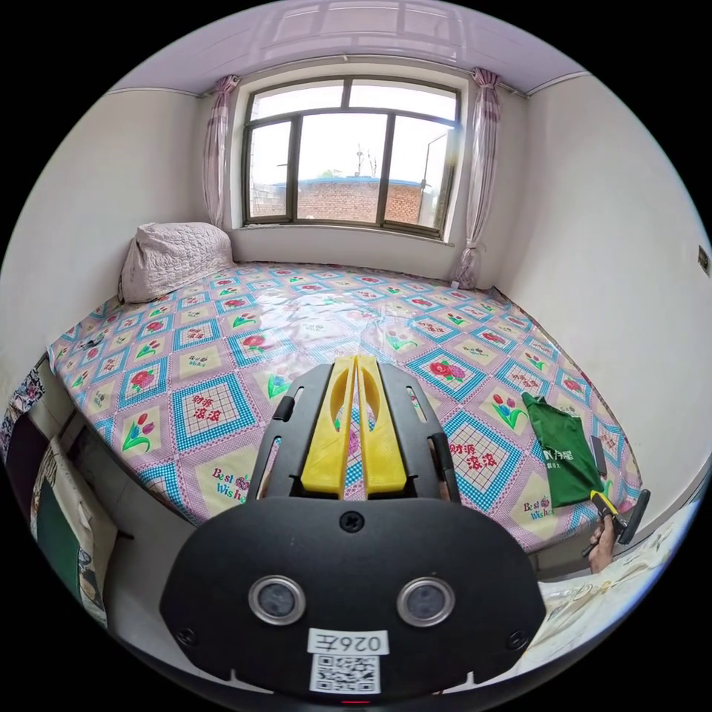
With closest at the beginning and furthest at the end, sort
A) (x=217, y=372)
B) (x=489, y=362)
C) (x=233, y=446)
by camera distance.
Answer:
(x=233, y=446) < (x=217, y=372) < (x=489, y=362)

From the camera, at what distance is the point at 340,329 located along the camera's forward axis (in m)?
0.96

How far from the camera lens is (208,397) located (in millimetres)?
554

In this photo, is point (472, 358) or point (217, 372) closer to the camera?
point (217, 372)

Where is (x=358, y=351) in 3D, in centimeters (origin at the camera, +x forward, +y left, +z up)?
(83.6, 0.3, 4.3)

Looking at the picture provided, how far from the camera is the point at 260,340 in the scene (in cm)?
83.1

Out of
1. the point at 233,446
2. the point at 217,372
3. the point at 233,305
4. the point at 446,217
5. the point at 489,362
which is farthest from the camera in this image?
the point at 446,217

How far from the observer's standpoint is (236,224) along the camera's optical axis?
5.809 feet

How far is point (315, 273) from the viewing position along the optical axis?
5.576 ft

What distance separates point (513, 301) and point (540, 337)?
1.862 feet

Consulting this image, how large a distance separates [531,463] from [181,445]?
3.330 feet

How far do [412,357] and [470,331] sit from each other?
0.52m

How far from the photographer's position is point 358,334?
94.3 cm

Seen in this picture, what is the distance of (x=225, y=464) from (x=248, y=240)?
2264mm

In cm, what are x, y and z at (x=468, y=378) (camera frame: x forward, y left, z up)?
(76.0, -43.3, -6.6)

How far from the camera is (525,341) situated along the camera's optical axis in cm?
109.3

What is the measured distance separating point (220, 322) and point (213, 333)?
0.11 meters

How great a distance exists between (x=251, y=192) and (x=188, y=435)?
8.322ft

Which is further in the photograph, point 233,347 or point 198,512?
point 233,347

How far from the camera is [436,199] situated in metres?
1.65

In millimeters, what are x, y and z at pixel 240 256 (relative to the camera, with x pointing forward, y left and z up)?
(1931, 1324, 1178)

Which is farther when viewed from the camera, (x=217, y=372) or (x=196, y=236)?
(x=196, y=236)

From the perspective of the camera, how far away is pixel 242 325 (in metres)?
0.92
